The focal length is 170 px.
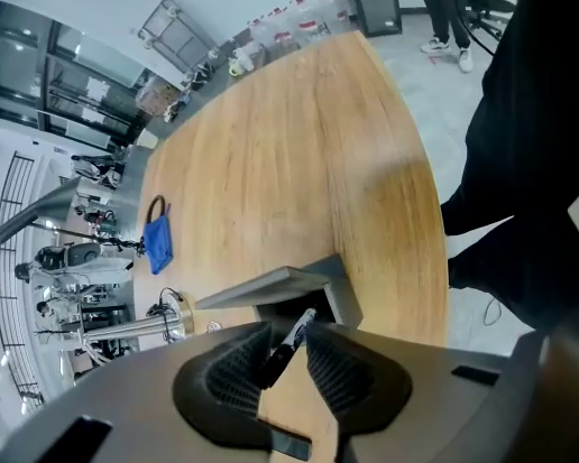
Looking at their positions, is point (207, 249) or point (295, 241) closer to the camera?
point (295, 241)

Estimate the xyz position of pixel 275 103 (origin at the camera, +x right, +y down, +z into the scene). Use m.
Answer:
(-0.030, -0.275, 0.317)

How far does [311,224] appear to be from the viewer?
244 mm

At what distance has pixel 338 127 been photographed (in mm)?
246

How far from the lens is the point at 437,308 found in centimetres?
15.2

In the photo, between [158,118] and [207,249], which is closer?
[207,249]

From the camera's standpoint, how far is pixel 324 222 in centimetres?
23.5

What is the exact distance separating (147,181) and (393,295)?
3.094 ft

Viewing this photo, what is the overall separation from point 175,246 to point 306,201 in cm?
38.2

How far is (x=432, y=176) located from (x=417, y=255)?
10.4 cm

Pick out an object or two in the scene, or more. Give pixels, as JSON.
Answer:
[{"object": "grey pen holder", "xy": [268, 289]}, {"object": "black marker", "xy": [292, 339]}]

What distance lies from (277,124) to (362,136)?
167 mm

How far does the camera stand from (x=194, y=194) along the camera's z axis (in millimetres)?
398

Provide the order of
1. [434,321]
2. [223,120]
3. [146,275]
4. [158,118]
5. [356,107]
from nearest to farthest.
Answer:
[434,321] < [356,107] < [223,120] < [146,275] < [158,118]

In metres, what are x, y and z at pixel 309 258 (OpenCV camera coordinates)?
(0.028, 0.038, 0.238)

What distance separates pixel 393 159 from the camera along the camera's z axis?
0.20 meters

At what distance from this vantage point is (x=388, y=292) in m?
0.18

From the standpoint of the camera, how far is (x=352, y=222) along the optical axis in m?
0.22
